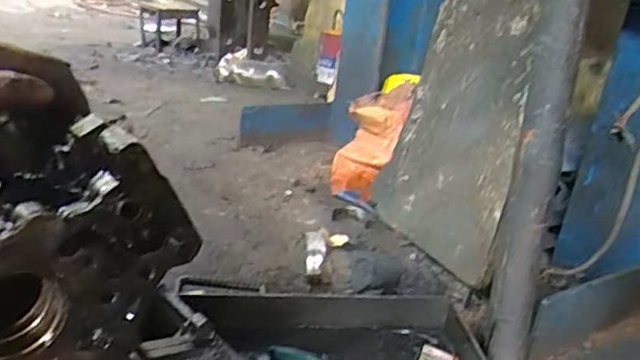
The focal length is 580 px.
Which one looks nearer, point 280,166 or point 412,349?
point 412,349

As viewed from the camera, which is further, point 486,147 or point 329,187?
point 329,187

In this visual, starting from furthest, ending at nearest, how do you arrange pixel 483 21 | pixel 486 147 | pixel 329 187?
pixel 329 187 > pixel 483 21 > pixel 486 147

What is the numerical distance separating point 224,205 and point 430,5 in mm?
616

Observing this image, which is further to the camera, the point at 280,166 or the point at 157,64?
the point at 157,64

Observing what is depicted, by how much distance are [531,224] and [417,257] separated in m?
0.34

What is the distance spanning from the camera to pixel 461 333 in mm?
793

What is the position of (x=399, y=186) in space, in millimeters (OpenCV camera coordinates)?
(157, 13, 1146)

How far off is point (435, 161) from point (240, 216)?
38.7 centimetres

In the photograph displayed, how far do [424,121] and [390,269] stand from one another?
0.34 metres

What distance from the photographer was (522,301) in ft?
2.35

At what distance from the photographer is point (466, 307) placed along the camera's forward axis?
0.92 m

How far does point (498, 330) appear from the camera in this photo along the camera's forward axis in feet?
2.40

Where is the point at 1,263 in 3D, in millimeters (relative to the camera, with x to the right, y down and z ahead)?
(-130, 34, 238)

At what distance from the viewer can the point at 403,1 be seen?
134.7 centimetres

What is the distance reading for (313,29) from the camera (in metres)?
2.70

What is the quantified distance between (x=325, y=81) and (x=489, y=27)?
126.0cm

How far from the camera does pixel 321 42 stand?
2336mm

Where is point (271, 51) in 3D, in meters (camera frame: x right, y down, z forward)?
(-0.227, -0.602, 2.735)

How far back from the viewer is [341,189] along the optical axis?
50.80 inches

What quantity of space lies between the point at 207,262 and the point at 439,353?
0.39m

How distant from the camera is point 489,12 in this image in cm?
95.9

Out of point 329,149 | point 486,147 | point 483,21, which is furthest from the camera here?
point 329,149
